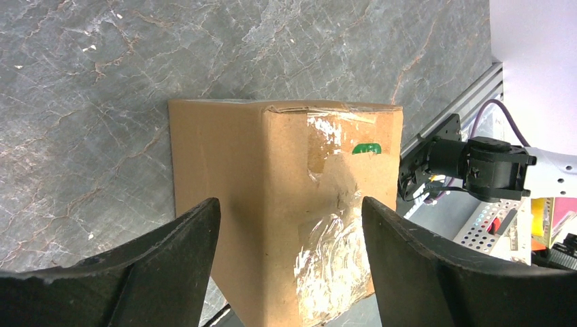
1. Tell me: right or left, which direction moves the gripper toward the small green sticker at pixel 365,148? Answer in JSON.
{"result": "right"}
2. Which direction, right or left, would a robot push the small green sticker at pixel 365,148 to get it to the box at pixel 263,156? Answer in JSON.
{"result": "left"}
